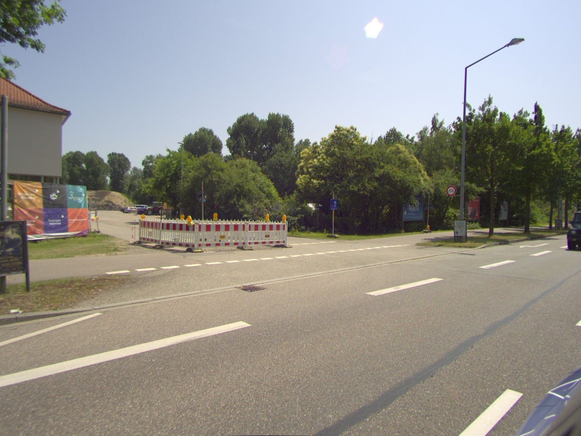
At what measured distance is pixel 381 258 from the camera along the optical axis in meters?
12.9

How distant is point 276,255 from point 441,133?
43.0 m

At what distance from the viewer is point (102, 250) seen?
498 inches

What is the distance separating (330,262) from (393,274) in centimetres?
238

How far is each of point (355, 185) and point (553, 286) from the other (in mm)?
18670

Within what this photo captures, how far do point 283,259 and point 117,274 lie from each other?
17.2ft

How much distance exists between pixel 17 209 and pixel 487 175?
89.8ft

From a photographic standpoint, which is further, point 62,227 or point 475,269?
point 62,227

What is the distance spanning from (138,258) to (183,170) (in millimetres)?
30726

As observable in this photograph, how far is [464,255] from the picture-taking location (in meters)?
14.4

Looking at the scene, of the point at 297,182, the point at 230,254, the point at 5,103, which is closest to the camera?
the point at 5,103

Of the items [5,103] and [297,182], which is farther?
[297,182]

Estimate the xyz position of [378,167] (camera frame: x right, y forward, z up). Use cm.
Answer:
(657, 2746, 368)

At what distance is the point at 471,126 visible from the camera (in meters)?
23.3

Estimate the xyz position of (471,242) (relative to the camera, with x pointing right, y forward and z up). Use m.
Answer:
(9.59, 19.73, -1.26)

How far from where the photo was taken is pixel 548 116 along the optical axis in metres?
31.3

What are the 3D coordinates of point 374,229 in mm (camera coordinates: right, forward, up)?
(7055, 30941, -924)

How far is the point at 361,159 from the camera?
3134cm

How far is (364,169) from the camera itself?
95.1 feet

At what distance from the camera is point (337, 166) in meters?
29.9

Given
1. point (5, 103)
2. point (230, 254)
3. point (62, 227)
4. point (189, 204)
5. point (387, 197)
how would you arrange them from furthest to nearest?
1. point (189, 204)
2. point (387, 197)
3. point (62, 227)
4. point (230, 254)
5. point (5, 103)

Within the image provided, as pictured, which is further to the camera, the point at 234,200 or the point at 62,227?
the point at 234,200

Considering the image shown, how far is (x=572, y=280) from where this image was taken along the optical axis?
9.08 metres
